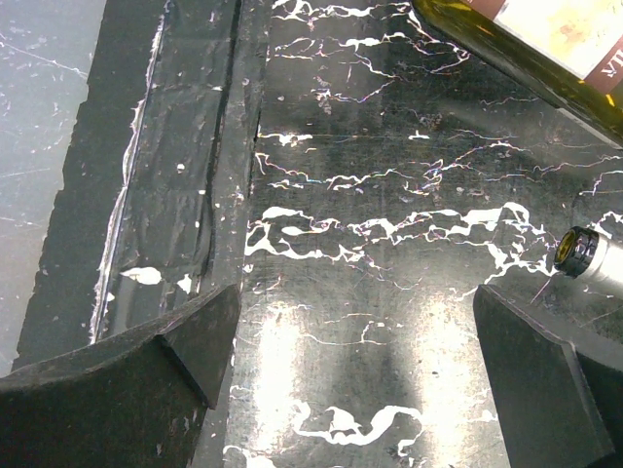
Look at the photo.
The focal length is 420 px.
Prompt: Is the wine bottle located at (616, 58) left or right of the robot hand? Answer in a sentence.
Response: The wine bottle located at (616, 58) is positioned to the gripper's right.

Prompt: how far away is the wine bottle located at (616, 58) from the camera in this shot
Answer in cm. Answer in a sentence.
Response: Along the camera's viewing axis, the wine bottle located at (616, 58) is 22.0cm out.

